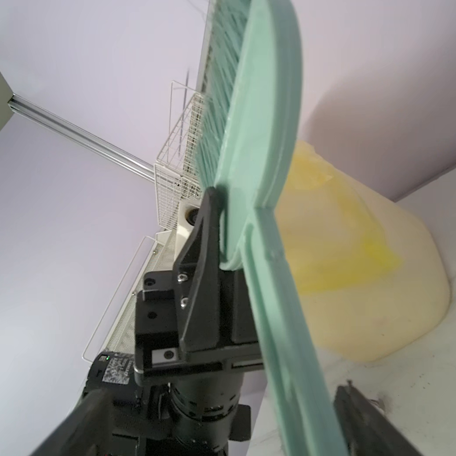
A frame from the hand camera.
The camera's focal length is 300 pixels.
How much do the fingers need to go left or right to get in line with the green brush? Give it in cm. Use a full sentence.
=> In the left-right direction, the green brush is displaced from the claw by 1.4 centimetres to the right.
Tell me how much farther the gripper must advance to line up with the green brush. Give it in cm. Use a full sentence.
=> Looking down the gripper's axis, the fingertips are behind the green brush by 6.0 centimetres.
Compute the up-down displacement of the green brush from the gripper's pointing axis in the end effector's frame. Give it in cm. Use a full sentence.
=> On the wrist cam picture, the green brush is away from where the fingers aim, vertically, by 8.3 centimetres up.
